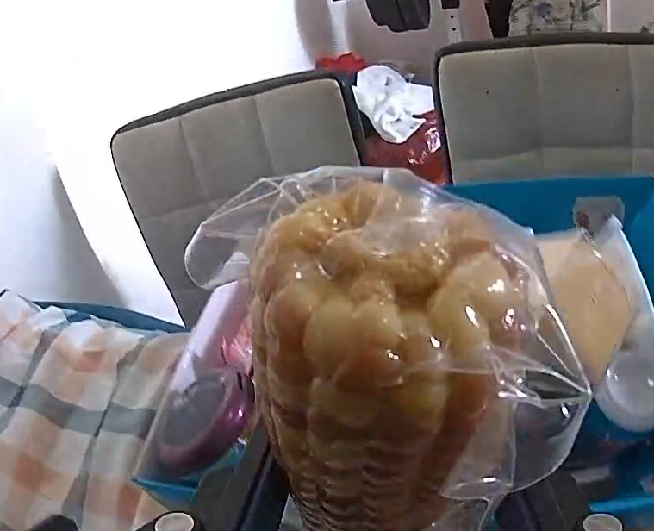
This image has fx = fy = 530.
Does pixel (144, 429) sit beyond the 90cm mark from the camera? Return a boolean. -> false
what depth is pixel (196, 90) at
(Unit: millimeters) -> 1205mm
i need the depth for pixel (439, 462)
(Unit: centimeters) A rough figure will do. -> 9cm
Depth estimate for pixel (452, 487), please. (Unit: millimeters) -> 95mm
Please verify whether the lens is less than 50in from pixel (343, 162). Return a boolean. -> true
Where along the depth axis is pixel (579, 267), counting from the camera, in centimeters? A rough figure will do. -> 25cm
